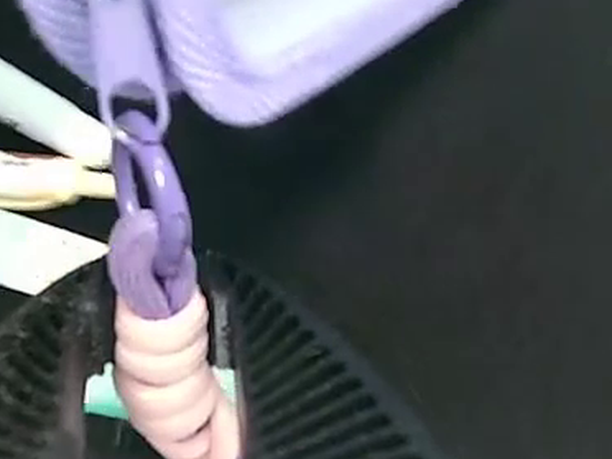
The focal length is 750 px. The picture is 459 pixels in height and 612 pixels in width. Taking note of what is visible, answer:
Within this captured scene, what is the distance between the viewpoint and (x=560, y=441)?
0.25 metres

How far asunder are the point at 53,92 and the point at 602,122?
0.17 metres

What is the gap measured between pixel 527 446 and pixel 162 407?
0.15 m

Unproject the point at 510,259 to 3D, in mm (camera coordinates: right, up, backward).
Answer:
(61, -9, -238)

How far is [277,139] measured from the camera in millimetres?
203

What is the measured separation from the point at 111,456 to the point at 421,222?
10.8 centimetres

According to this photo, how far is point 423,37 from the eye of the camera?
8.83 inches

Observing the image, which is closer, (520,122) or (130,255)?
(130,255)

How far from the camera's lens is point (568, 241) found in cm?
24.8

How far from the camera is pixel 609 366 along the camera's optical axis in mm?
255

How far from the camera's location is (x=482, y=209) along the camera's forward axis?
0.766 feet

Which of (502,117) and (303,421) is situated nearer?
(303,421)

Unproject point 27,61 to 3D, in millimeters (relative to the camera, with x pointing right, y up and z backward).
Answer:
(-67, 40, -172)

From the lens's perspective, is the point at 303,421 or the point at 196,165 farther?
the point at 196,165

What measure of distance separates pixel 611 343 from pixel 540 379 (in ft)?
0.10

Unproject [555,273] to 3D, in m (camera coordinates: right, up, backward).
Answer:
(0.076, -0.013, -0.246)

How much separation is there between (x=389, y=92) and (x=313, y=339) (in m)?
0.12

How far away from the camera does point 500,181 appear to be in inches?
9.31

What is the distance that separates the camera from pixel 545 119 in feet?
0.80

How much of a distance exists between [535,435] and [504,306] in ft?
0.13

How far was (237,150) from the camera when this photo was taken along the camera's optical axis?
0.20 metres
